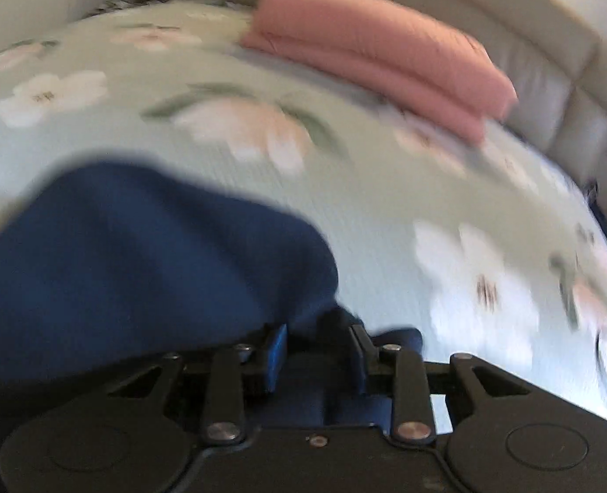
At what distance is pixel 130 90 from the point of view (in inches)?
14.83

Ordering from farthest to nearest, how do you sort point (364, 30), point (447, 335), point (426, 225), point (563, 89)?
point (563, 89)
point (364, 30)
point (426, 225)
point (447, 335)

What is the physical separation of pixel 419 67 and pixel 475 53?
185 mm

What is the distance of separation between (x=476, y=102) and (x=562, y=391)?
56.2cm

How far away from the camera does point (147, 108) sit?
354 mm

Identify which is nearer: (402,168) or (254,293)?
(254,293)

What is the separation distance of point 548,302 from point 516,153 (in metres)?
0.65

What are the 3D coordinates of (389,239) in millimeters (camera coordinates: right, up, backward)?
(85, 7, -315)

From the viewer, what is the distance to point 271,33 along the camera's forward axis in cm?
59.4

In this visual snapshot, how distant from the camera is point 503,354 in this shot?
10.12 inches

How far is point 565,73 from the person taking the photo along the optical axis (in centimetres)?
77.1

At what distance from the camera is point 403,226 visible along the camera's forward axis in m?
0.34

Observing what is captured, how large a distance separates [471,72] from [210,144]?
0.53 meters

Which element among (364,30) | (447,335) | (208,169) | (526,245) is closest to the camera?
(447,335)

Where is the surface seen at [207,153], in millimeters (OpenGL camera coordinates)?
(-101, 98, -321)

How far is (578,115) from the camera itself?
2.699ft

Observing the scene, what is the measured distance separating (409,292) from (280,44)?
0.60 m

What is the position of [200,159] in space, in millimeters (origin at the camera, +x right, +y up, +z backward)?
(-105, 88, -311)

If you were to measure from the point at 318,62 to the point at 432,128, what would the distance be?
275mm

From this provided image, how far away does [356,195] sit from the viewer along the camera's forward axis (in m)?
0.35

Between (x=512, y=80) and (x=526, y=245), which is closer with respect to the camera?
(x=526, y=245)

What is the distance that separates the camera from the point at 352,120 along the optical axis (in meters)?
0.49

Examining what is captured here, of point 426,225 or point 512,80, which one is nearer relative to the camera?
point 426,225
